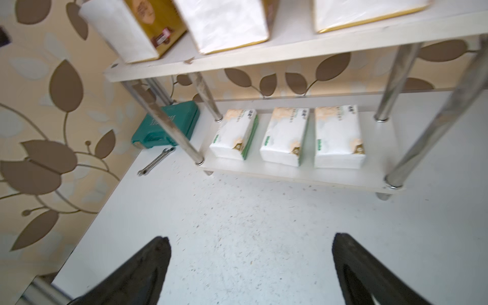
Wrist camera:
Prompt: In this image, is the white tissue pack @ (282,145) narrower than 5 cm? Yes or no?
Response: no

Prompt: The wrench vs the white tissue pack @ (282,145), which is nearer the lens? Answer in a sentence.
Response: When the wrench and the white tissue pack @ (282,145) are compared by distance to the camera, the closer is the white tissue pack.

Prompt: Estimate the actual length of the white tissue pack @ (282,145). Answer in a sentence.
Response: In real life, the white tissue pack @ (282,145) is about 13.5 cm long.

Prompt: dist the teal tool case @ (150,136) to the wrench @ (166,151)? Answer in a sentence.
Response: In the real scene, the teal tool case @ (150,136) and the wrench @ (166,151) are separated by 9.4 cm, point to point.

